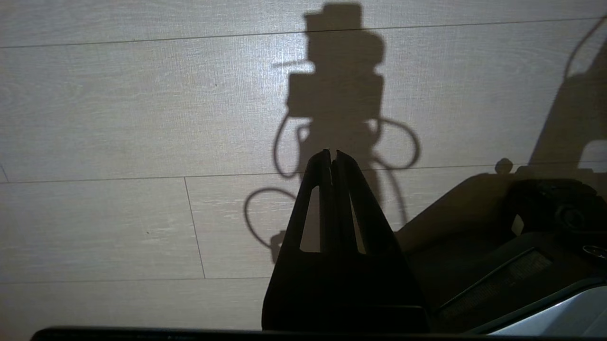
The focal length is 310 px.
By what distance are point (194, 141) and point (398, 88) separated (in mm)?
305

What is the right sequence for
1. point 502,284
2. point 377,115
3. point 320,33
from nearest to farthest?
point 502,284 < point 320,33 < point 377,115

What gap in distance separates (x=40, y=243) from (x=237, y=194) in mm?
373

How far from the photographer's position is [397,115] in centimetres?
44.1

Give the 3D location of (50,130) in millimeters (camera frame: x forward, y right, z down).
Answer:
(462, -381, -65)

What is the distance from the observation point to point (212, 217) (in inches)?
19.97

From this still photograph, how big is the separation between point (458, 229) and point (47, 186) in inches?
26.63

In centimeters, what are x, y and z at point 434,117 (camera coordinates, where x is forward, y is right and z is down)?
(44.1, 18.8, -8.1)

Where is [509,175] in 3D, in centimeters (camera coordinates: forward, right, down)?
(47.1, 31.7, 0.3)

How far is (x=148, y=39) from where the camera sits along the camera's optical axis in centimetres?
41.0

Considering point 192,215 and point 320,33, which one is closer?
point 320,33

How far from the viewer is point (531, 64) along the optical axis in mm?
412

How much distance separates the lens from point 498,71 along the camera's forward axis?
41.6cm

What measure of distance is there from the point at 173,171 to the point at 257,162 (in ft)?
0.44

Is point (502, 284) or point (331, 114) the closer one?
point (502, 284)

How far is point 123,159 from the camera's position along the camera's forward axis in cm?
47.5

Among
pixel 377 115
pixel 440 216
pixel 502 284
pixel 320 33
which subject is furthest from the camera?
pixel 440 216

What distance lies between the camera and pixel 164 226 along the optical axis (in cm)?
51.7

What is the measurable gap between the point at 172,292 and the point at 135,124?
12.46 inches

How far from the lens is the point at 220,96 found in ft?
1.43

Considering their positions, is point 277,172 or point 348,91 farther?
point 277,172

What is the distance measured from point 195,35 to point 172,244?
1.114ft

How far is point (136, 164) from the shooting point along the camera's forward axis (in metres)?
0.48
